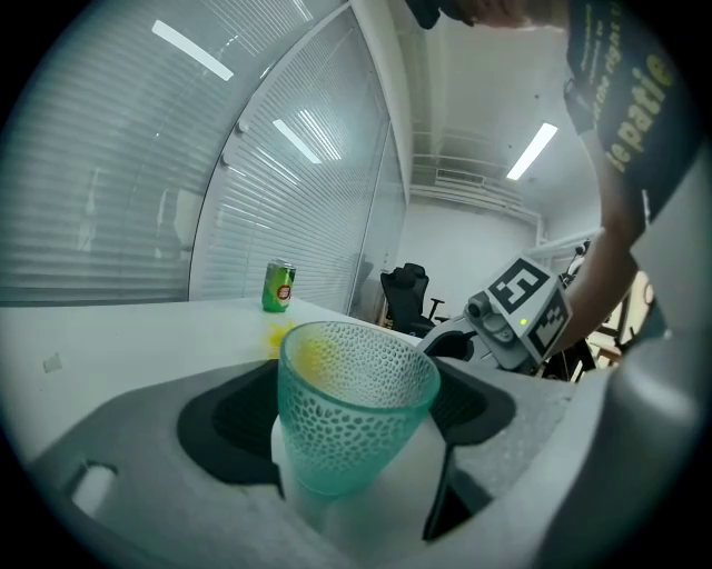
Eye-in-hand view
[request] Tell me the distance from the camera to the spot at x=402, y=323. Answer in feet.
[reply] around 4.4 feet
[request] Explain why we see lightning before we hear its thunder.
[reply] Light travels through air much faster than sound does.
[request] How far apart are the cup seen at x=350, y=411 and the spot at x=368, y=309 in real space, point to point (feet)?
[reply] around 7.1 feet
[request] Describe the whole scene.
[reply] A translucent blue-green cup with a dimpled texture sits between the gripper's dark jaws, with a green can behind it on a white table. Glass panels with blinds line the left side, and a black office chair stands in the background. On the right, a person in a dark shirt with yellow lettering is near a device bearing black-and-white square markers.
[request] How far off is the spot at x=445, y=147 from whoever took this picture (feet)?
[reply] around 7.6 feet
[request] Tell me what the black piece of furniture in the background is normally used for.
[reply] It is an office chair, normally used for sitting at a desk.
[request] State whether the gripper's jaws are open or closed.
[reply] Open, around a cup.
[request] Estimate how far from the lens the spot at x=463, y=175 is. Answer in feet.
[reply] around 8.4 feet
